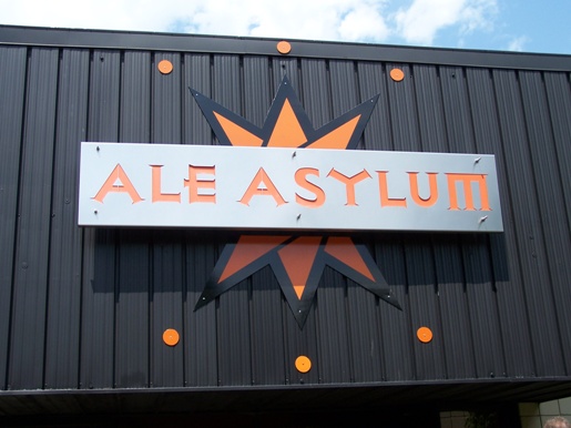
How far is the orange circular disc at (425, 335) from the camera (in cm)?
734.8
